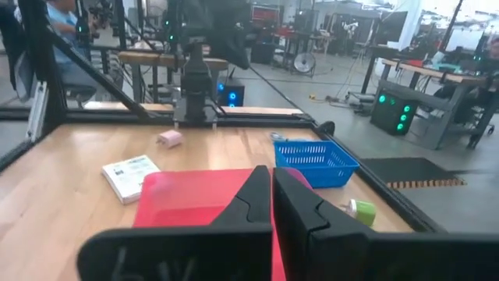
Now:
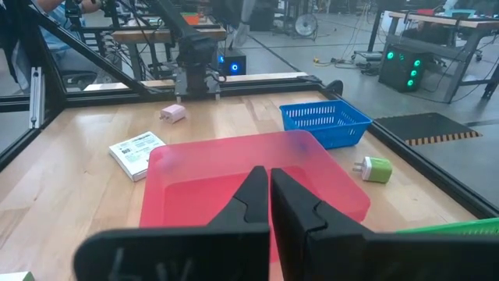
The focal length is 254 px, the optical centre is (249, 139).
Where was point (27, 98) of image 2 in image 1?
[27, 110]
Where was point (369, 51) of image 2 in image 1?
[363, 93]
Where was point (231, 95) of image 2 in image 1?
[227, 126]
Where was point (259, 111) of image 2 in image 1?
[253, 144]
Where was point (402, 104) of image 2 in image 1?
[392, 147]
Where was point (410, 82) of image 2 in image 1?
[400, 126]
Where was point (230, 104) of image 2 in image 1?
[226, 135]
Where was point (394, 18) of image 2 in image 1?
[386, 65]
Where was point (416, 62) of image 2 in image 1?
[406, 108]
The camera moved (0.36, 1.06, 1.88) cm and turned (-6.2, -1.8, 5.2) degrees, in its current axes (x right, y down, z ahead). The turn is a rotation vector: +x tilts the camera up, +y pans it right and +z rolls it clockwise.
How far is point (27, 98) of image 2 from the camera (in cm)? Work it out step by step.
Match in image 1: (27, 110)
Lens distortion: small
Corrected for the turn = (27, 110) rotated by (6.2, 1.8, -5.2) degrees = (35, 103)
Parallax in x = 35 - 27 = 8 px, too small to triangulate
Depth by eye ≈ 64.9 cm
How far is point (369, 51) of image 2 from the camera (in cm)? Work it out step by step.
Match in image 1: (363, 93)
Lens distortion: small
Corrected for the turn = (363, 93) rotated by (6.2, 1.8, -5.2) degrees = (370, 52)
Parallax in x = 370 - 369 = 1 px, too small to triangulate
Depth by eye ≈ 385.8 cm
